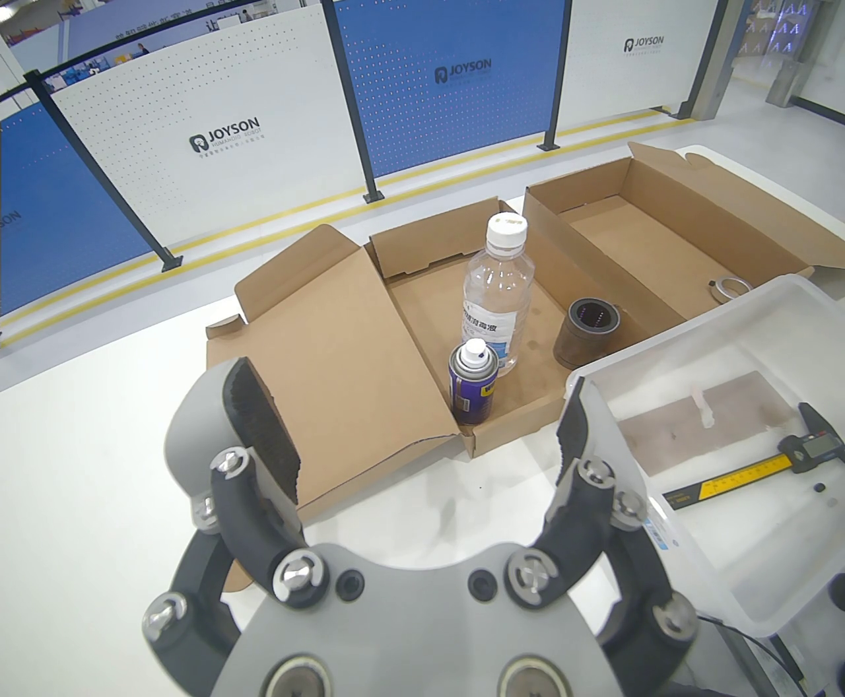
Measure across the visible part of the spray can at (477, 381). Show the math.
Real span ≈ 3.9 cm
Edge pixels: (450, 381), (494, 381)
Span in pixels = 494 - 450 = 44 px
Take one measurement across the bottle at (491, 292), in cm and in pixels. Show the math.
Real span ≈ 5.9 cm
Edge pixels: (464, 288), (530, 298)
Span in pixels = sqrt((530 - 464)^2 + (298 - 288)^2) = 67 px
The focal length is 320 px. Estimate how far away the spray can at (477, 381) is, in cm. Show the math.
Depth = focal length * real span / span in pixels = 320 * 3.9 / 44 = 28.4 cm
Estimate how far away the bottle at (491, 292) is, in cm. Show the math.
Depth = focal length * real span / span in pixels = 320 * 5.9 / 67 = 28.2 cm
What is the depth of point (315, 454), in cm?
31.1
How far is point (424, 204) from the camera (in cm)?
212.0
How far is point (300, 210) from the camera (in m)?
2.214
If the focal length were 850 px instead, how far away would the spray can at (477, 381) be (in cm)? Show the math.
Depth = focal length * real span / span in pixels = 850 * 3.9 / 44 = 75.3 cm
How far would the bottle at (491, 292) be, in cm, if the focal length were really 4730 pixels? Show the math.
Depth = focal length * real span / span in pixels = 4730 * 5.9 / 67 = 416.5 cm
